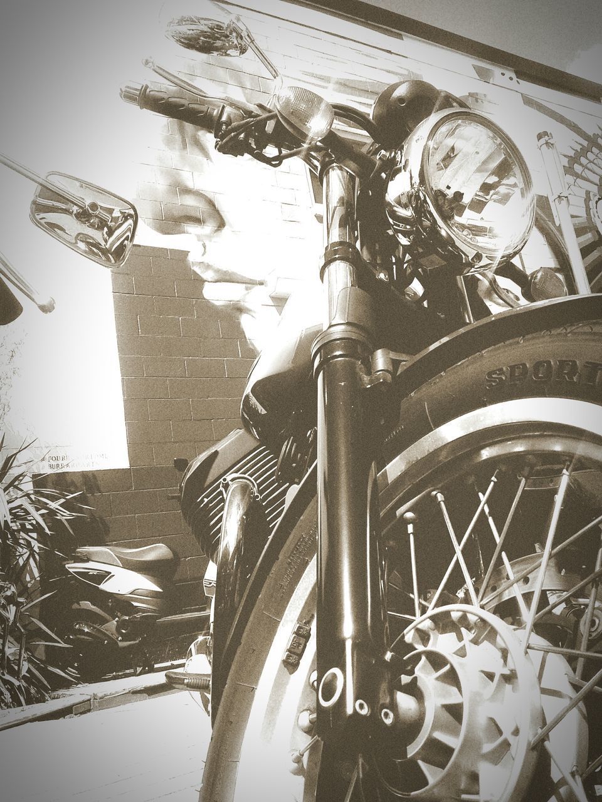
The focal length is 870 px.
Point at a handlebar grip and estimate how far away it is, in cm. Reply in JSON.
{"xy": [174, 106], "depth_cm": 96.9}
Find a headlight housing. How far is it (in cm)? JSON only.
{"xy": [461, 192], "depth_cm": 94.4}
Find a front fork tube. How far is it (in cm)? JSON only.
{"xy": [349, 529], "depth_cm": 80.2}
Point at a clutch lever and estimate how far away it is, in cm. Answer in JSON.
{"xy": [197, 89], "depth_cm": 112.4}
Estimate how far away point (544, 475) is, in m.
0.910
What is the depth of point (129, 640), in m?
0.919
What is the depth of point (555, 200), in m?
1.306
